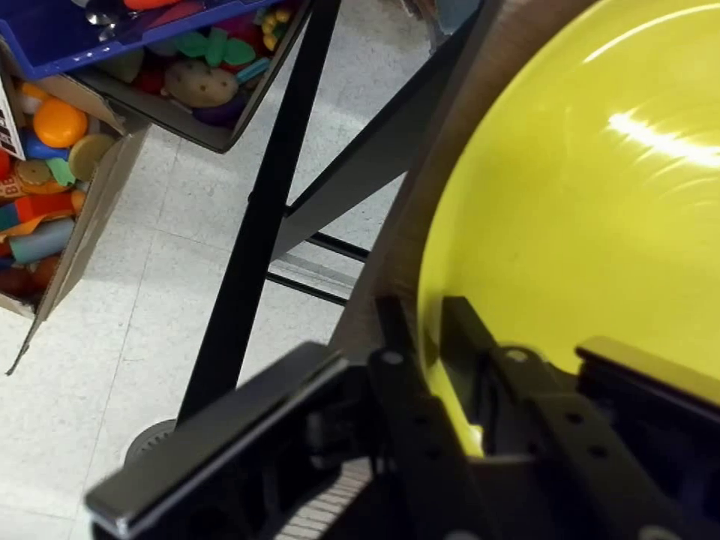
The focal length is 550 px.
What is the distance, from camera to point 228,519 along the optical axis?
9.3 centimetres

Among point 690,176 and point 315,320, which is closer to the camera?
point 690,176

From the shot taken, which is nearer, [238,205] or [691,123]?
[691,123]

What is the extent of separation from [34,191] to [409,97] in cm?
63.8

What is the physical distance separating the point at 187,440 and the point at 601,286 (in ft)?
0.452

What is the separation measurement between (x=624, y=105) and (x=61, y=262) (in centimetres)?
56.9

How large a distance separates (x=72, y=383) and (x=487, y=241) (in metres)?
0.916

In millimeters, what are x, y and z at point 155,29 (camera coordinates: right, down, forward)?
(-173, -203, 459)

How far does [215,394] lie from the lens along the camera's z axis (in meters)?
0.341

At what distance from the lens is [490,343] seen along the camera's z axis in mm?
135

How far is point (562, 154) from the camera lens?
0.531 ft

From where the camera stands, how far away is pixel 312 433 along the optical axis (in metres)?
0.110

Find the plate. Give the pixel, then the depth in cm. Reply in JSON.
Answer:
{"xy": [604, 196], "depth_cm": 17.0}

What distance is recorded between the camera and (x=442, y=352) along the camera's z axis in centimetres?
15.9

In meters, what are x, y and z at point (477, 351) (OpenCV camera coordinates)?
(0.028, 0.020, 0.134)

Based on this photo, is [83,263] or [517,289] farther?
[83,263]

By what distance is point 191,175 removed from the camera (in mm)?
825

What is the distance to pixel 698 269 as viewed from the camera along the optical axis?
180mm
